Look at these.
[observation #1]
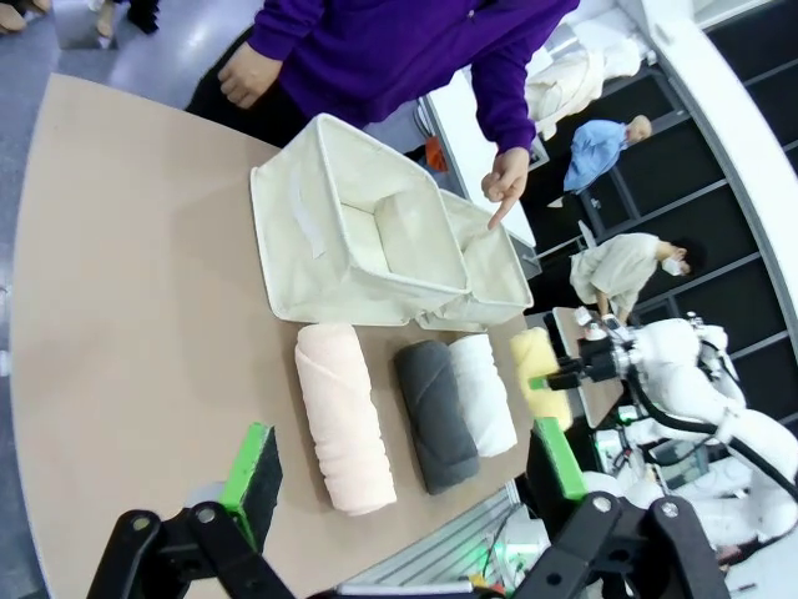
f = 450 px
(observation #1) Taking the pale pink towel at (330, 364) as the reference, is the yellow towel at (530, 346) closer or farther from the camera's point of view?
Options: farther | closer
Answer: farther
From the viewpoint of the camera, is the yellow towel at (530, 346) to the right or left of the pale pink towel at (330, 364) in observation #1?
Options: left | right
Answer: right
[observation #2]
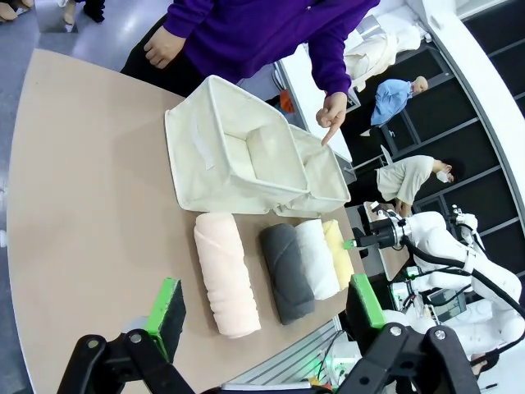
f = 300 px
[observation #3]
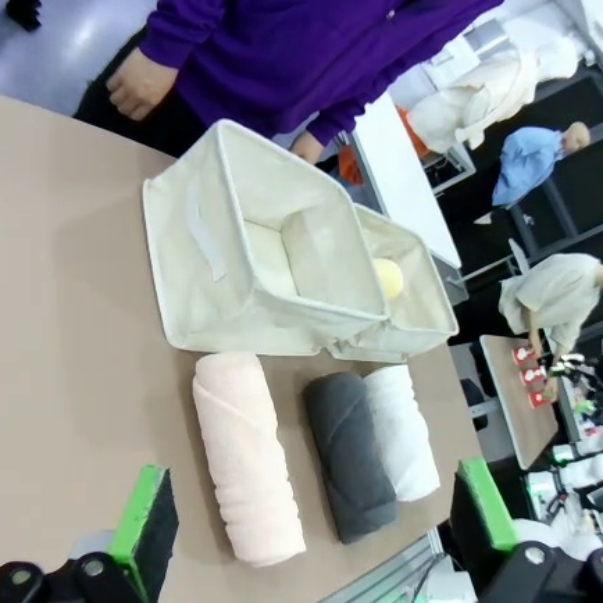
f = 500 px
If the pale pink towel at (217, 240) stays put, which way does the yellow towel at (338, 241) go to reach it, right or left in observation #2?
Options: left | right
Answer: left
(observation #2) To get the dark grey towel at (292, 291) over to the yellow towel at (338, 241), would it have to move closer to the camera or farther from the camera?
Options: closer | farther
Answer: farther
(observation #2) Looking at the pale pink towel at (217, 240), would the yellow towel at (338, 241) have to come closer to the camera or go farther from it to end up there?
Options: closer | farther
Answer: closer
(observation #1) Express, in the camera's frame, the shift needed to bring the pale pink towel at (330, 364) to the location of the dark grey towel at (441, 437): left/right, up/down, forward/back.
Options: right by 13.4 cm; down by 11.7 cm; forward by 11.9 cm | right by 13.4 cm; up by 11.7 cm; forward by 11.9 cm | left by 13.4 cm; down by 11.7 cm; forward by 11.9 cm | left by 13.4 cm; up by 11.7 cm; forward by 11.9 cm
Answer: right by 13.4 cm; down by 11.7 cm; forward by 11.9 cm
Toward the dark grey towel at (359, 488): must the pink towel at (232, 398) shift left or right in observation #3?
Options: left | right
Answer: right
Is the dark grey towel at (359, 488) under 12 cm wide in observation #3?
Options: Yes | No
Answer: Yes
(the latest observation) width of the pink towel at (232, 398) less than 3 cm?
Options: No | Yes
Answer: No
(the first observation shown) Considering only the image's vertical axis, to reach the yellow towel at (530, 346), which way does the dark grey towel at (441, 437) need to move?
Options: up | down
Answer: up
